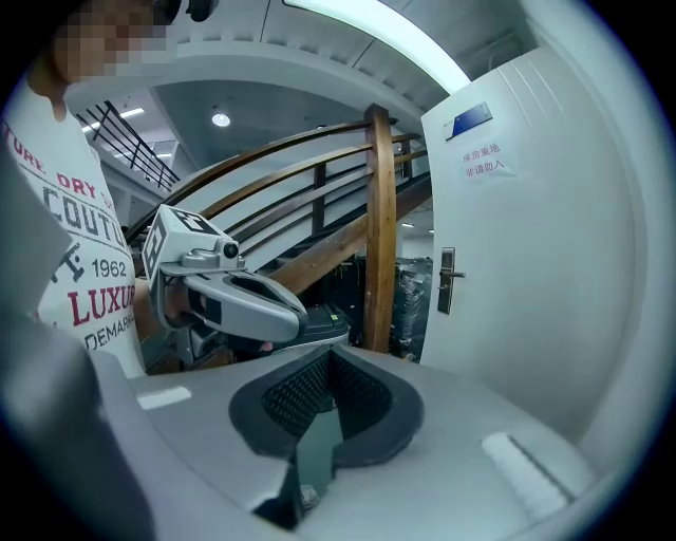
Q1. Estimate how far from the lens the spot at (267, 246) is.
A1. approx. 2.16 m

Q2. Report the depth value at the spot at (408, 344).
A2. approx. 1.50 m

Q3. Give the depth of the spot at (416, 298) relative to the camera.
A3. approx. 1.47 m

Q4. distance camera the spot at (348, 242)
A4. approx. 1.14 m

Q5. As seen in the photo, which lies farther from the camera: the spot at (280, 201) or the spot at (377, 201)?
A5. the spot at (280, 201)

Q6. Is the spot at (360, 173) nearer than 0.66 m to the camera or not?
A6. no

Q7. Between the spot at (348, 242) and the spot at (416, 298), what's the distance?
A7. approx. 0.92 m

